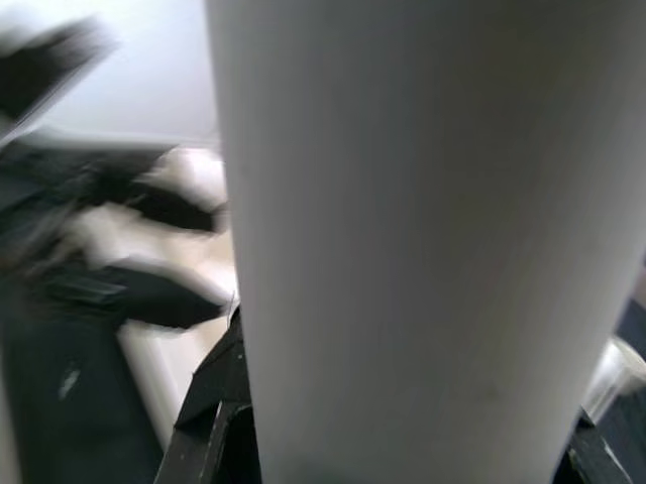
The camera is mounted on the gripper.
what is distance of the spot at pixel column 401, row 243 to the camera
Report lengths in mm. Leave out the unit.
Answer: 43
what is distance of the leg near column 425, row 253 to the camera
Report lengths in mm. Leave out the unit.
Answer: 42
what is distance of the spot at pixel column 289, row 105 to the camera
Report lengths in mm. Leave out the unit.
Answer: 42
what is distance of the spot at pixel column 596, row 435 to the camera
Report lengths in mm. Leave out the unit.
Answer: 64
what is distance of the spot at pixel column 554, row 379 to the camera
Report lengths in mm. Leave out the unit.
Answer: 52
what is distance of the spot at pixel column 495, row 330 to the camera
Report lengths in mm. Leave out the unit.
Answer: 46
